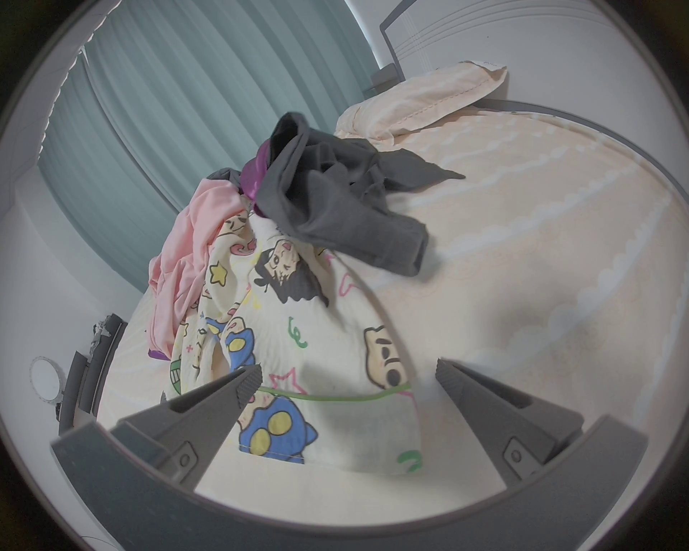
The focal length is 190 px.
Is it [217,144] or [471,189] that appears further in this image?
[217,144]

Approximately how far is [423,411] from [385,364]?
3.1cm

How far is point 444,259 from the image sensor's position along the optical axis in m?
0.12

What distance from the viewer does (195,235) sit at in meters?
0.17

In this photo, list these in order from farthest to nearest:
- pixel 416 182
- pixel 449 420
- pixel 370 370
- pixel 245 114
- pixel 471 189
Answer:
1. pixel 245 114
2. pixel 416 182
3. pixel 471 189
4. pixel 370 370
5. pixel 449 420

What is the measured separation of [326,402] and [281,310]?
6.7 centimetres

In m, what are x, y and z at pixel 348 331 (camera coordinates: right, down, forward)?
(0.003, 0.033, 0.107)

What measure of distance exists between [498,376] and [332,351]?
0.09 metres

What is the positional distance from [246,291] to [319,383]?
0.09 m

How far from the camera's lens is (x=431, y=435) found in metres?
0.07

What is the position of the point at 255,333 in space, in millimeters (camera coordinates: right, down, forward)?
(-65, 43, 127)

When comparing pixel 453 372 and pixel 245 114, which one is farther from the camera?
pixel 245 114

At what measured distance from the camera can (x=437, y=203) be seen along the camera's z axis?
0.16 metres

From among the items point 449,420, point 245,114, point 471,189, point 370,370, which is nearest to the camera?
point 449,420

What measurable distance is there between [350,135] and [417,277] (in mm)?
589

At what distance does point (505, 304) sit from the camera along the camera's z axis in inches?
3.37

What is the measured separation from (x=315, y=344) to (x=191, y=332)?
179mm

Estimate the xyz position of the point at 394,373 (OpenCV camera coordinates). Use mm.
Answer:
(26, 50, 87)

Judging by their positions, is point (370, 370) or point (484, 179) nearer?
point (370, 370)

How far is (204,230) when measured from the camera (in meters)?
0.17

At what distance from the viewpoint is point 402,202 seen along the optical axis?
0.18 m

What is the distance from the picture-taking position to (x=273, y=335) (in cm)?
12.5

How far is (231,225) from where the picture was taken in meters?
0.16
